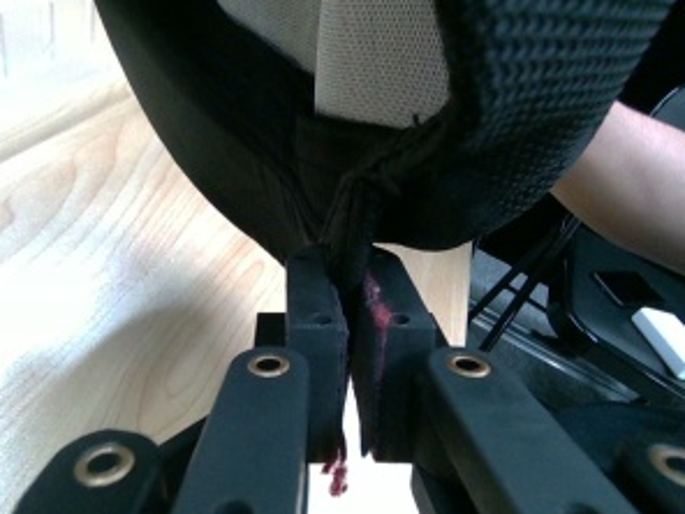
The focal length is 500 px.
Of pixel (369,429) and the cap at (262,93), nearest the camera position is pixel (369,429).
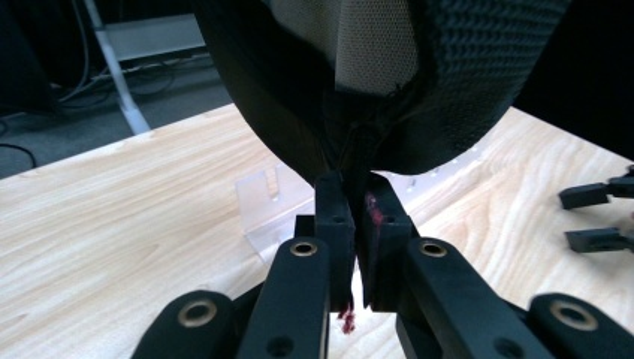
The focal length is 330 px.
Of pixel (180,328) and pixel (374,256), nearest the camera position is pixel (180,328).
